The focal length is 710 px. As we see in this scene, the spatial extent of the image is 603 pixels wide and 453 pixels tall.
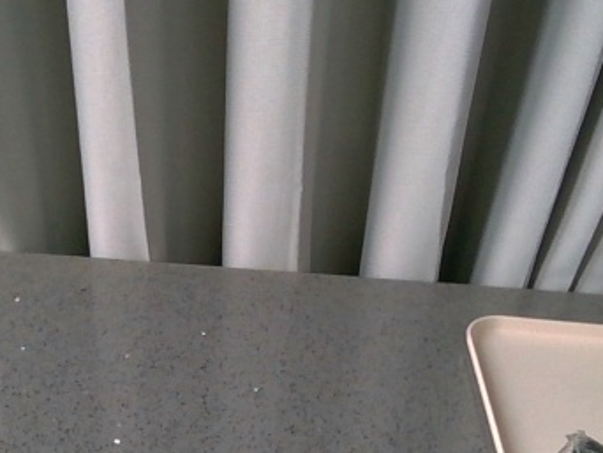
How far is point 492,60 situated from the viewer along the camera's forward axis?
2.003 ft

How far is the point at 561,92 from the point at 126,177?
356 mm

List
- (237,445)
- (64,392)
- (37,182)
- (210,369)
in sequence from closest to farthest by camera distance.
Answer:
(237,445)
(64,392)
(210,369)
(37,182)

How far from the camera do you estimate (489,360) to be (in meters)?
0.558

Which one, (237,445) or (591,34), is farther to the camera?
(591,34)

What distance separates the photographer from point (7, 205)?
0.639 m

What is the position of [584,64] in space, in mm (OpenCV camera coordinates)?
(206, -117, 564)

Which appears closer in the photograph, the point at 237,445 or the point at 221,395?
the point at 237,445

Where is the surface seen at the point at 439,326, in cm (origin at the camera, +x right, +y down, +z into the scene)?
(11.4, 8.5, 59.8)

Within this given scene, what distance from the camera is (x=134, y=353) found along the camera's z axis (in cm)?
52.3

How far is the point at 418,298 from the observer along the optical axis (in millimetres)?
640

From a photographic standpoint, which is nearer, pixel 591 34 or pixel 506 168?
pixel 591 34

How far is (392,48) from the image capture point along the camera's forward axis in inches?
23.30

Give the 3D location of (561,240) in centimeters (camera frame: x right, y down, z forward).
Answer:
(22.7, 1.5, 65.4)

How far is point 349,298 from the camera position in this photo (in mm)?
630

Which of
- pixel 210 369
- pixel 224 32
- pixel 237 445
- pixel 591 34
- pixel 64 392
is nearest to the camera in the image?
pixel 237 445

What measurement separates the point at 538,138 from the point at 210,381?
1.082ft

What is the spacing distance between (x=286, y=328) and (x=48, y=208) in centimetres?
27.7

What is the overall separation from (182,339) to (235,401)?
87mm

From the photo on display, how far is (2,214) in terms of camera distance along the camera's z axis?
0.639 m

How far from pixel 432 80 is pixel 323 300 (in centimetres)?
20.0

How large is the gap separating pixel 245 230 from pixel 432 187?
0.167m

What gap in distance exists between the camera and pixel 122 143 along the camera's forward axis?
0.596m
